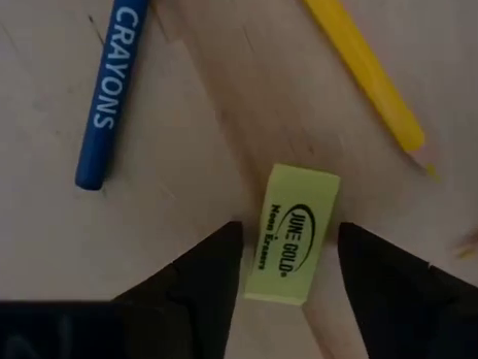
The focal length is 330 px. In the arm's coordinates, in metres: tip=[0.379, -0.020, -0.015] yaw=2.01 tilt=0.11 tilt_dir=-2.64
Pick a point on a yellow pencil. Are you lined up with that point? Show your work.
Yellow pencil: pixel (417, 143)
Spot straight below the gripper: (295, 240)
Gap right in the image ≈ 0.034 m
Gap up in the image ≈ 0.033 m
Image right, in the arm's axes = (cos(yaw), sin(yaw)) = (cos(2.01), sin(2.01)) = (-0.425, 0.905)
Image up, in the arm's axes = (-sin(yaw), cos(yaw)) = (-0.905, -0.425)
Move = gap right · image right + gap up · image up = 0.034 · (-0.425, 0.905) + 0.033 · (-0.905, -0.425) = (-0.044, 0.017) m
Goal = tip + move = (0.379, -0.020) + (-0.044, 0.017) = (0.335, -0.003) m
Distance to move = √((-0.044)² + 0.017²) = 0.047 m
Lined up (within 0.02 m)? 0.047 ≥ 0.02, so no
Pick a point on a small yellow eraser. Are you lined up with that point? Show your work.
Small yellow eraser: pixel (302, 189)
Spot straight below the gripper: (295, 240)
Gap right in the image ≈ 0.001 m
Gap up in the image ≈ 0.019 m
Image right, in the arm's axes = (cos(yaw), sin(yaw)) = (cos(2.01), sin(2.01)) = (-0.425, 0.905)
Image up, in the arm's axes = (-sin(yaw), cos(yaw)) = (-0.905, -0.425)
Move = gap right · image right + gap up · image up = 0.001 · (-0.425, 0.905) + 0.019 · (-0.905, -0.425) = (-0.018, -0.007) m
Goal = tip + move = (0.379, -0.020) + (-0.018, -0.007) = (0.361, -0.027) m
Distance to move = √((-0.018)² + (-0.007)²) = 0.019 m
Lined up (within 0.02 m)? 0.019 < 0.02, so yes
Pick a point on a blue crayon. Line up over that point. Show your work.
Blue crayon: pixel (129, 9)
Spot straight below the gripper: (295, 240)
Gap right in the image ≈ -0.042 m
Gap up in the image ≈ 0.066 m
Image right, in the arm's axes = (cos(yaw), sin(yaw)) = (cos(2.01), sin(2.01)) = (-0.425, 0.905)
Image up, in the arm's axes = (-sin(yaw), cos(yaw)) = (-0.905, -0.425)
Move = gap right · image right + gap up · image up = -0.042 · (-0.425, 0.905) + 0.066 · (-0.905, -0.425) = (-0.042, -0.066) m
Goal = tip + move = (0.379, -0.020) + (-0.042, -0.066) = (0.337, -0.086) m
Distance to move = √((-0.042)² + (-0.066)²) = 0.078 m
Lined up to begin with (within 0.02 m)? 0.078 ≥ 0.02, so no
